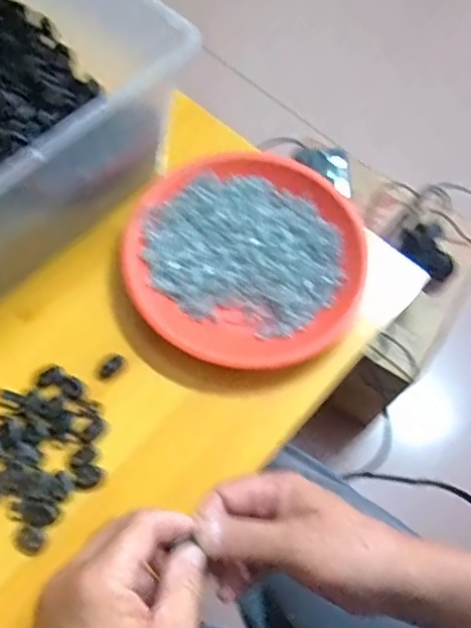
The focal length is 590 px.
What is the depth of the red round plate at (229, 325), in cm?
49.0
